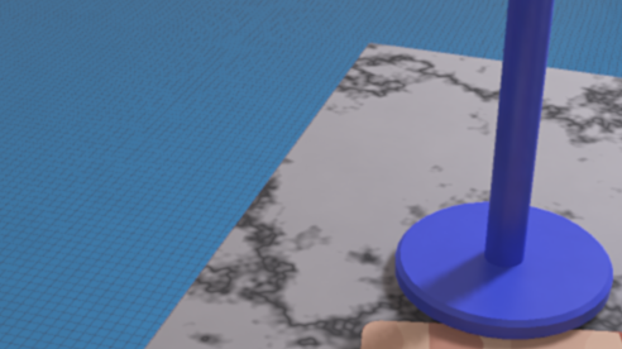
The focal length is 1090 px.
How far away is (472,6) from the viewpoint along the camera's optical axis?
2.748 meters

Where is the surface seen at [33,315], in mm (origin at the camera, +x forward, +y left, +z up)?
(1663, 414, -211)

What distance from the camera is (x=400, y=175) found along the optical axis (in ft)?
2.488

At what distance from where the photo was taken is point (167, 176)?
2.019 metres

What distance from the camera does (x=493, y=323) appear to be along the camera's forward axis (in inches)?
23.35

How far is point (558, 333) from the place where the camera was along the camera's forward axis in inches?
23.55

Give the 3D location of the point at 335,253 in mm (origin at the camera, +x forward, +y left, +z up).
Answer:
(675, -15, -49)

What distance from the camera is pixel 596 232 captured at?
694 millimetres

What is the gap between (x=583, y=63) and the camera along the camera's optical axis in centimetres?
245.1

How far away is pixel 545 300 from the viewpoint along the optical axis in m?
0.607

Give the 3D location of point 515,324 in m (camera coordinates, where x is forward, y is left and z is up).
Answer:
(0.592, -0.112, -0.082)

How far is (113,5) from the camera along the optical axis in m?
2.740
